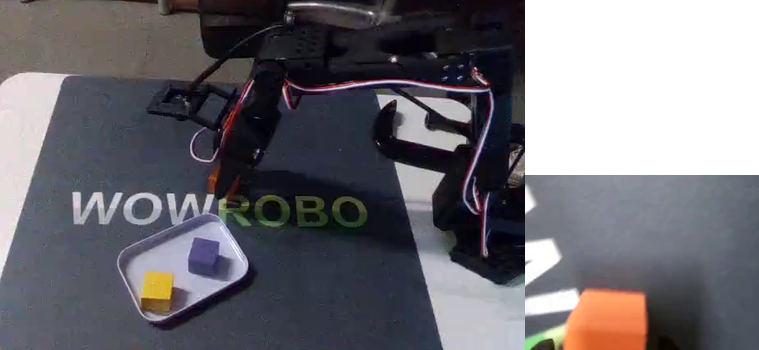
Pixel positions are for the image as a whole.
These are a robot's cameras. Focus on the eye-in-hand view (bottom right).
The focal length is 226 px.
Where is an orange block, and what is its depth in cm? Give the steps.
Pixel: (606, 344)
Opposite edges: (564, 341), (646, 347)
Apparent span = sqrt((646 - 564)^2 + (347 - 341)^2) = 82 px
True span ≈ 2.5 cm
Depth = focal length * true span / apparent span = 226 * 2.5 / 82 = 6.9 cm
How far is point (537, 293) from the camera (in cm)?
9.5
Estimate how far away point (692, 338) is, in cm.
9.9
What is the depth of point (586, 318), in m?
0.072
